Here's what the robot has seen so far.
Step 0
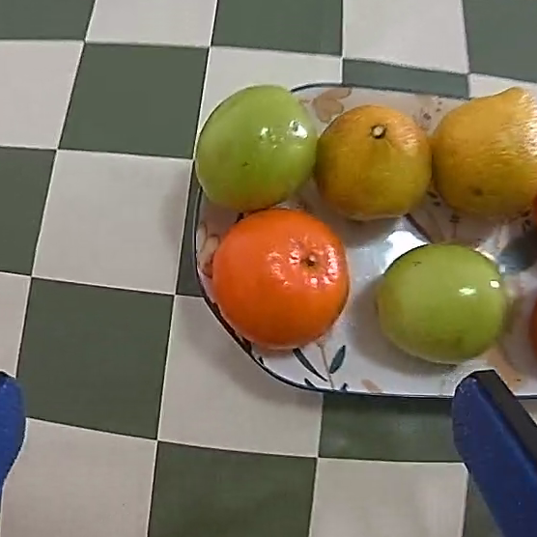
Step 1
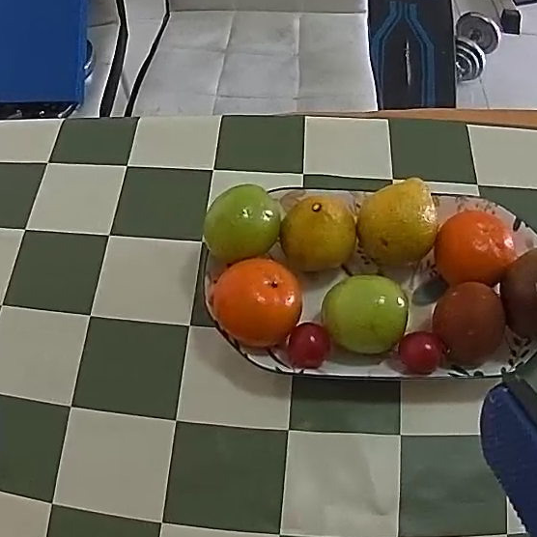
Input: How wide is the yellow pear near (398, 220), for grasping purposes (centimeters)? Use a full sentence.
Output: The width across the yellow pear near (398, 220) works out to 6 centimeters.
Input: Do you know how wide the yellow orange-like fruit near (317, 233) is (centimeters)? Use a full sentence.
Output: A grasp on the yellow orange-like fruit near (317, 233) requires a jaw opening of about 6 centimeters.
